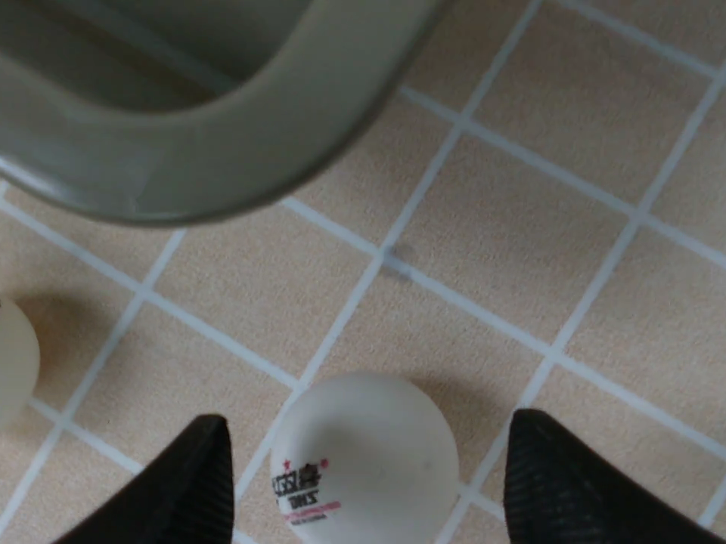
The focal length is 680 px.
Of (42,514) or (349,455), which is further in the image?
(42,514)

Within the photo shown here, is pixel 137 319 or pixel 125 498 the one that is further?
pixel 137 319

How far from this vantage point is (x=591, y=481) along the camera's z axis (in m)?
0.090

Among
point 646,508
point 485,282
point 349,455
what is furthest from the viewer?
point 485,282

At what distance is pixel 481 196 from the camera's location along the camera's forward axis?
0.171 meters

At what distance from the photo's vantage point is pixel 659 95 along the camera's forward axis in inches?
6.70

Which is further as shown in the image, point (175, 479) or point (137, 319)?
point (137, 319)

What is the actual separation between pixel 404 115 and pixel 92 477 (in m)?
0.122

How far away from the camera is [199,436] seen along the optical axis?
103 mm

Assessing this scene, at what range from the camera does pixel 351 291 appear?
17.1 cm

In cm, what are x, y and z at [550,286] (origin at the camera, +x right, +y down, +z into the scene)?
(4.5, 0.4, 16.7)

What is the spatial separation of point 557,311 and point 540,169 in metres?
0.035

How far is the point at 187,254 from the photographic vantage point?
0.176m

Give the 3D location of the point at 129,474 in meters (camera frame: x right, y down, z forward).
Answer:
(-0.059, 0.052, 0.172)

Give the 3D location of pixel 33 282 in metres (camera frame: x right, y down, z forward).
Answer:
(-0.087, 0.003, 0.179)

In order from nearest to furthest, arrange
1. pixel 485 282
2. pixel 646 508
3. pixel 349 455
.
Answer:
1. pixel 646 508
2. pixel 349 455
3. pixel 485 282

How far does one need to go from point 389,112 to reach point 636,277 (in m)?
0.072

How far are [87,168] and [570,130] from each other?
123mm

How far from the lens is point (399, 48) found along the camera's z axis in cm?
8.4

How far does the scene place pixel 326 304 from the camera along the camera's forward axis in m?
0.171

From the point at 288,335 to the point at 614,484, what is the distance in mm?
97

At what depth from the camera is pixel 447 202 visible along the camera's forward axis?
0.563ft

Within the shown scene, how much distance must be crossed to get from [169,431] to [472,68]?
119 mm
